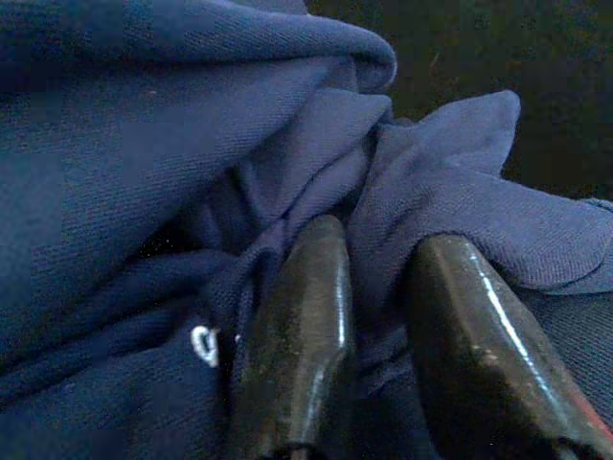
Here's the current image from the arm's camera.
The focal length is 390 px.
What's the as-the-crow-flies distance from the surface at column 512, row 187 to the navy garment located at column 192, row 144?
a) 30.4 in
b) 13.8 in
c) 2.9 in
d) 6.3 in
=> c)
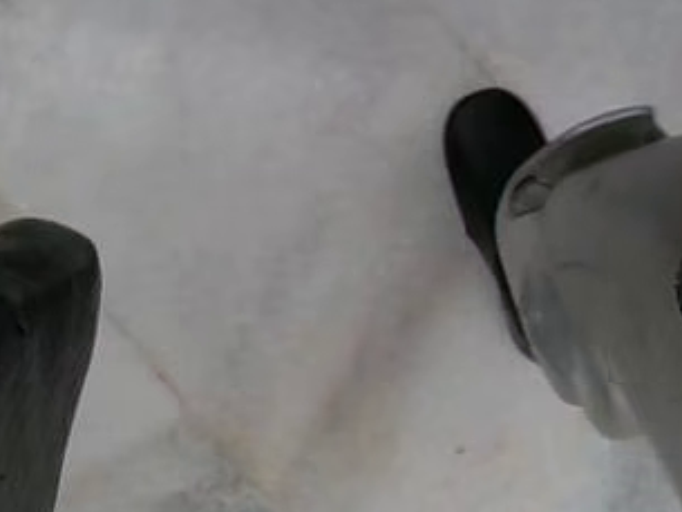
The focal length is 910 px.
What's the as-the-crow-flies distance from the surface at column 343, row 475 to the marble floor located at column 164, row 117?
a) 11.1 in
b) 34.2 in
c) 19.5 in
d) 6.3 in
=> a)
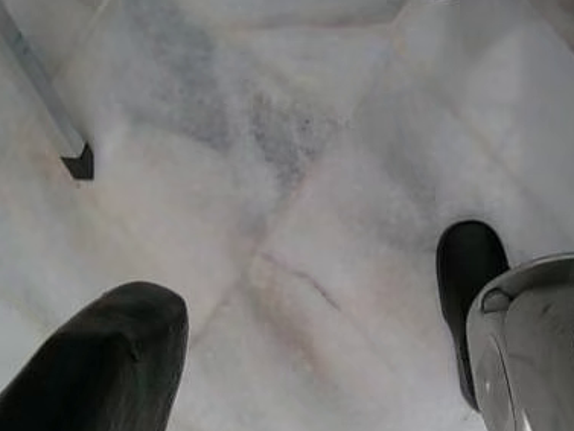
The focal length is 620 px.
What's the as-the-crow-flies distance from the surface at column 349, row 369 to the marble floor located at column 309, row 185?
a) 4.5 in
b) 2.7 in
c) 7.5 in
d) 1.7 in
=> c)
